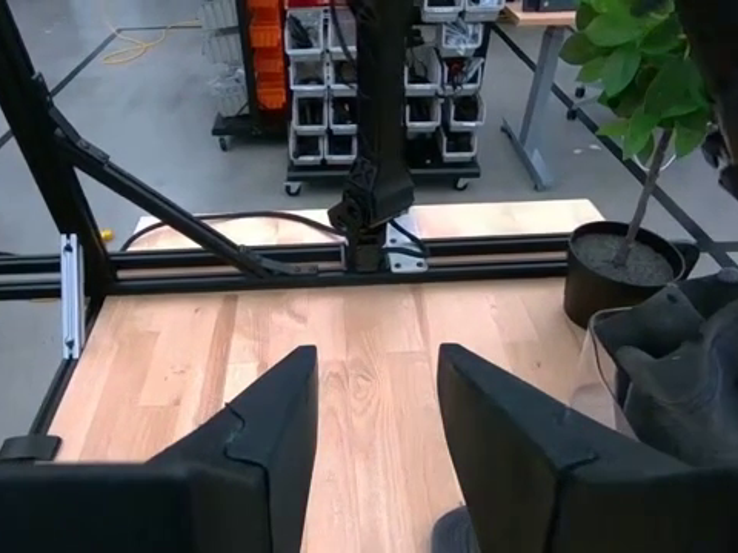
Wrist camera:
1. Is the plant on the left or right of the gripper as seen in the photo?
right
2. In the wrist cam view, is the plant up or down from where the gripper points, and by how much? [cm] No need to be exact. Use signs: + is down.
-9
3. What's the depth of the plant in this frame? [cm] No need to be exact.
38
